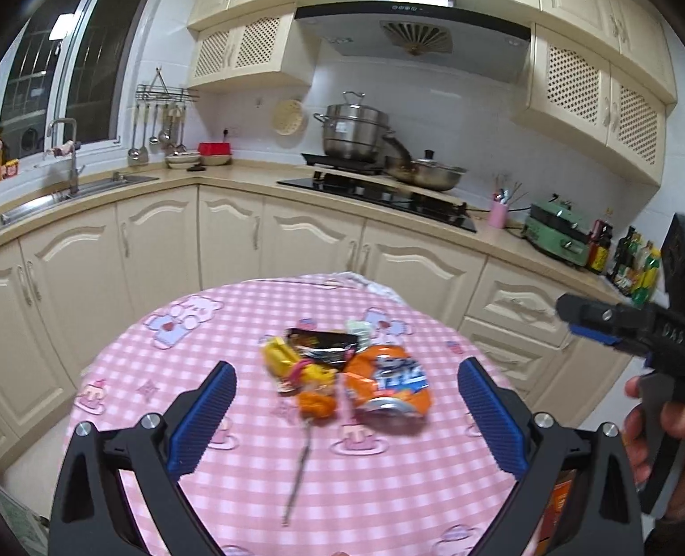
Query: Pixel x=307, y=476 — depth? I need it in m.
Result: 0.193 meters.
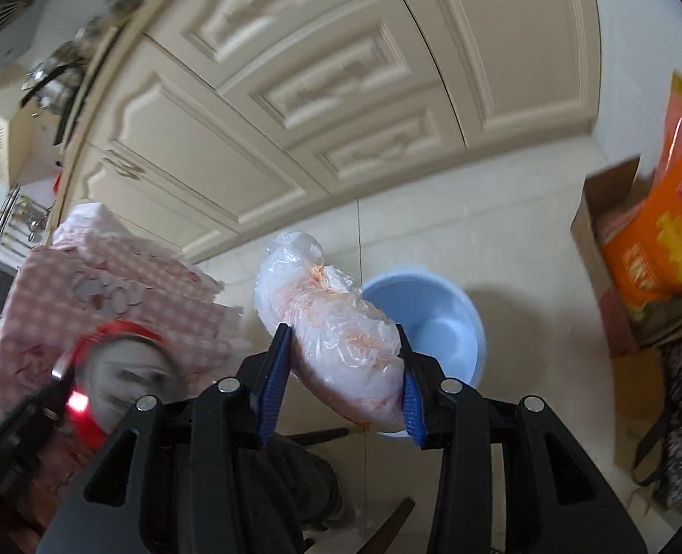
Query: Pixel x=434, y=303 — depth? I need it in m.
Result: 0.527 meters.
